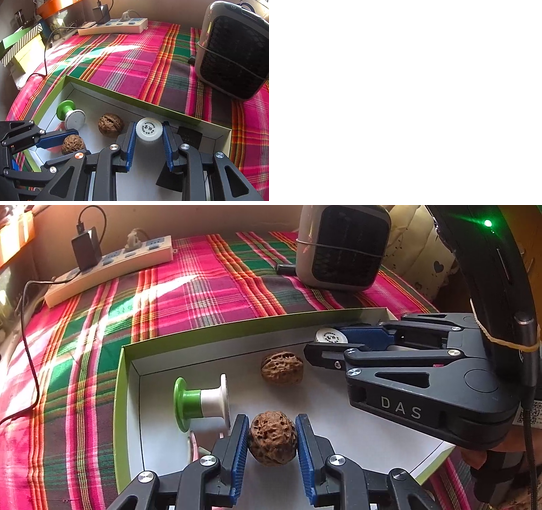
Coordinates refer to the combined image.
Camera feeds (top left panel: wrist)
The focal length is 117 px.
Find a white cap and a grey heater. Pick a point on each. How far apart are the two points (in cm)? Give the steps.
White cap: pixel (149, 129), depth ≈ 10.8 cm
Grey heater: pixel (237, 50), depth ≈ 9.9 cm
Difference across the image ≈ 13.6 cm
Depth difference = 10.8 − 9.9 = 0.9 cm
Distance = √(difference across the image² + depth difference²) = √(13.6² + 0.9²) = 13.6 cm
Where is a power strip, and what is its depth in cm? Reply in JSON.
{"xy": [115, 26], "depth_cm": 28.8}
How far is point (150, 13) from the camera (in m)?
0.37
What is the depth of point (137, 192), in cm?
9.2
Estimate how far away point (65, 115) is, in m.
0.12
